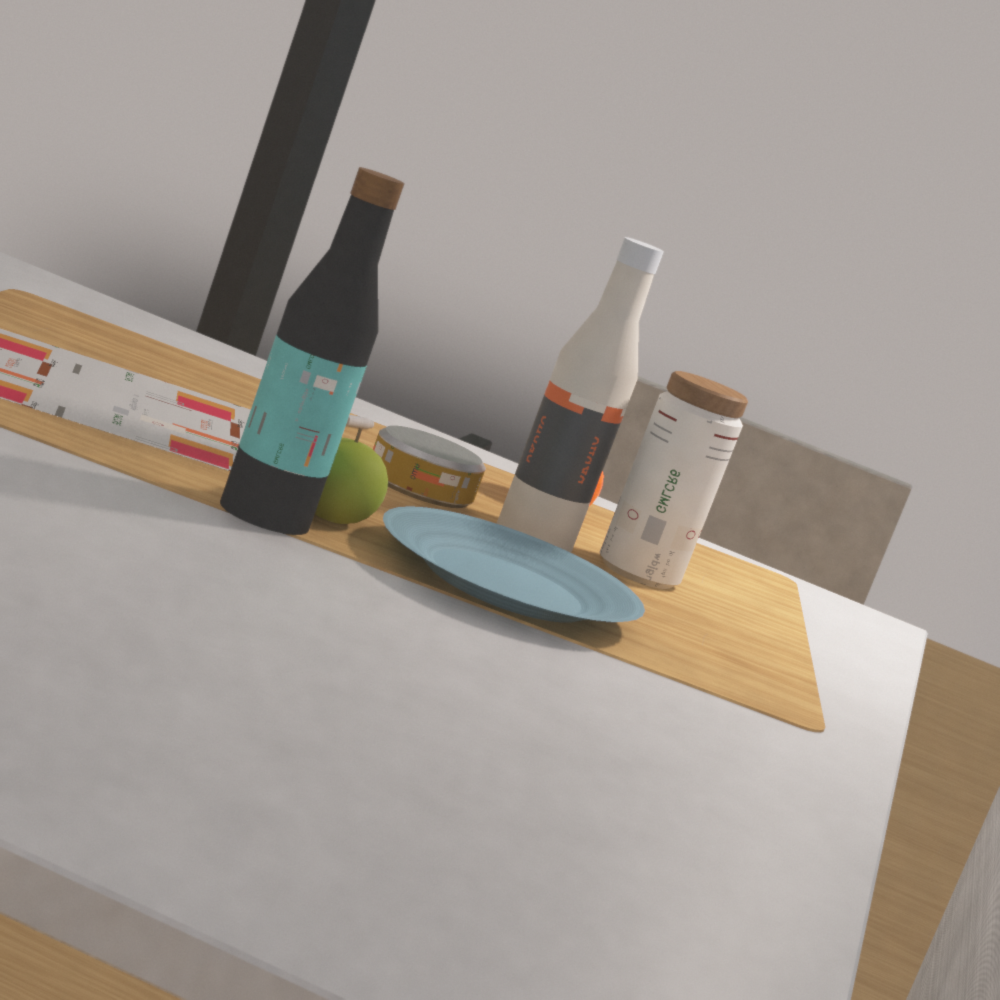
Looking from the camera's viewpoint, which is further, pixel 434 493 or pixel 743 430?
pixel 743 430

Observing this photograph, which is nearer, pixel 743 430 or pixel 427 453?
pixel 427 453

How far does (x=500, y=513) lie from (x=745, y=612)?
19.8 cm

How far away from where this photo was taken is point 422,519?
4.688 feet

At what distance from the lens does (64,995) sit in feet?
7.88

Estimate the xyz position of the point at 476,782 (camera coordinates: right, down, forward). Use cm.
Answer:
(-1.2, 13.8, 102.7)

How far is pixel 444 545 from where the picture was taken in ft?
4.66

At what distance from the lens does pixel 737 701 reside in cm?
132.7

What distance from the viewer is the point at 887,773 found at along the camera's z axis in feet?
4.26

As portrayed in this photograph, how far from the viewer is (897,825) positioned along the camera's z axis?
4147 millimetres

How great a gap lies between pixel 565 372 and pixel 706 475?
0.415 ft

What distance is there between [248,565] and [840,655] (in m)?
0.52

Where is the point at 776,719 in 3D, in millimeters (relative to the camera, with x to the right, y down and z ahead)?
(175, 139, 1326)

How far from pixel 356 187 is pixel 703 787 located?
43.0 centimetres

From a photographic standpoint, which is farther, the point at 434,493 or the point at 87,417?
the point at 434,493

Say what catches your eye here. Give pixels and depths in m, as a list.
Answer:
- jar [673,480]: 1.516 m
- bottle [582,408]: 1.511 m

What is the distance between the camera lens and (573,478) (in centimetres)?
152.4

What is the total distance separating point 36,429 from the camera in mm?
1355
